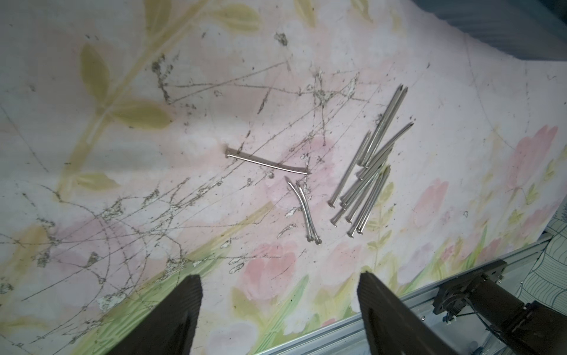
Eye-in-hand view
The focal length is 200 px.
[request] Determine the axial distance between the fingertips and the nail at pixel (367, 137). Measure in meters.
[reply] roughly 0.115 meters
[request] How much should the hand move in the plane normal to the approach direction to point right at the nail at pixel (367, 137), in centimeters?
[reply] right by 8.1 centimeters, up by 3.3 centimeters
